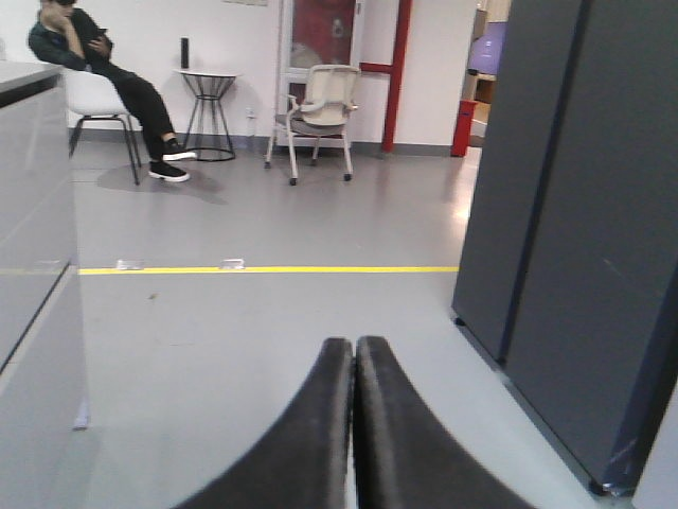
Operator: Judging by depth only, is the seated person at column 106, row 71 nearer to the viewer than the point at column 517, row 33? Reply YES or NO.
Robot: NO
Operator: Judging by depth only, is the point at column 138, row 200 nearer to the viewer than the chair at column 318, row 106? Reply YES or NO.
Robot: YES
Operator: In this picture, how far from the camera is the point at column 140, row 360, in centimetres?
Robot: 170.2 centimetres
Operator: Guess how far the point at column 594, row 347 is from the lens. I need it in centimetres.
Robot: 132.4 centimetres
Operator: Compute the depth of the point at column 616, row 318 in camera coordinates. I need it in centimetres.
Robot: 125.4 centimetres
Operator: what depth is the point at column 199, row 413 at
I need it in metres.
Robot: 1.484 metres
